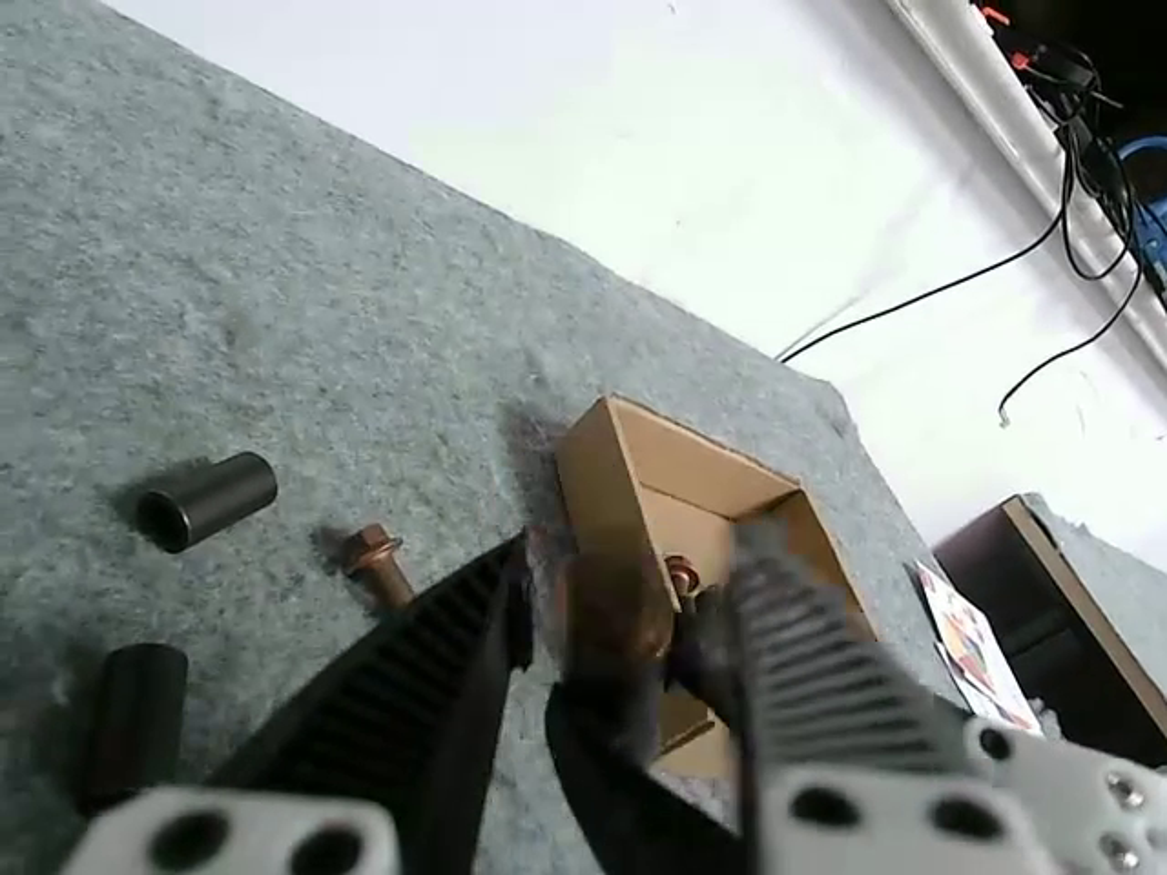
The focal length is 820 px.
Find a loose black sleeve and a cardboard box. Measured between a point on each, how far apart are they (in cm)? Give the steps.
Loose black sleeve: at (210, 498), depth ≈ 22.1 cm
Cardboard box: at (611, 478), depth ≈ 33.7 cm
Gap in the image plane ≈ 11.2 cm
Depth gap = 33.7 - 22.1 = 11.6 cm
Straight-line distance = √(gap in the image plane² + depth gap²) = √(11.2² + 11.6²) = 16.1 cm
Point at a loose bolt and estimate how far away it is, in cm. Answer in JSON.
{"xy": [378, 560], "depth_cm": 25.2}
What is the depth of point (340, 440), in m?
0.29
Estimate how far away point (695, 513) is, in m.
0.43
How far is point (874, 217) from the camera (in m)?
0.64
